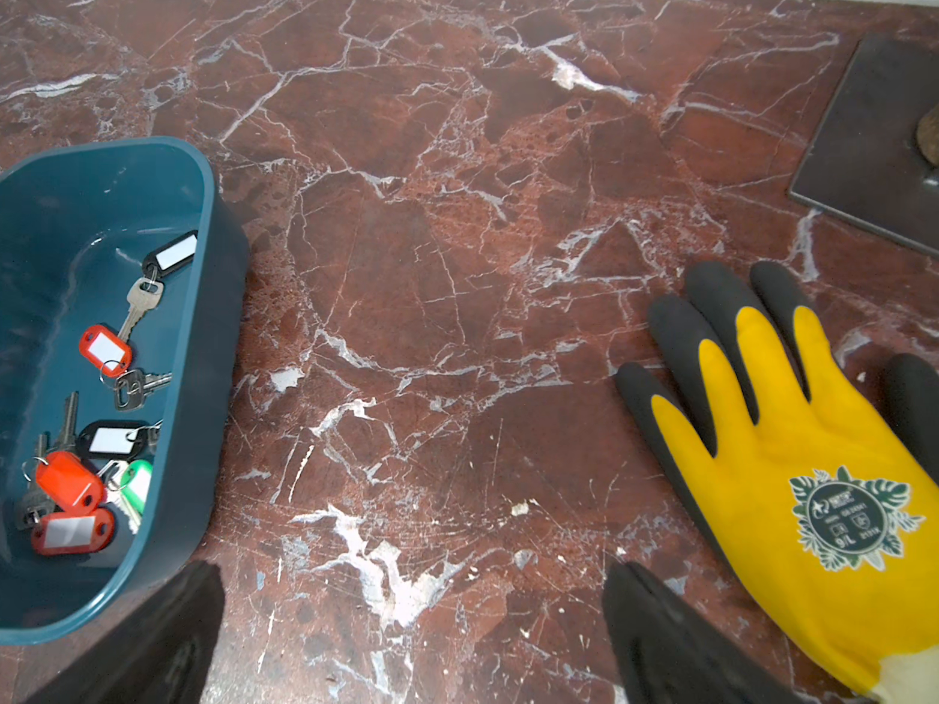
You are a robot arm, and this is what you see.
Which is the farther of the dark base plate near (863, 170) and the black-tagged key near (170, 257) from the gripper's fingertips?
the dark base plate

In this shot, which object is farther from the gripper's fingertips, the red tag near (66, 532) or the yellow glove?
the red tag

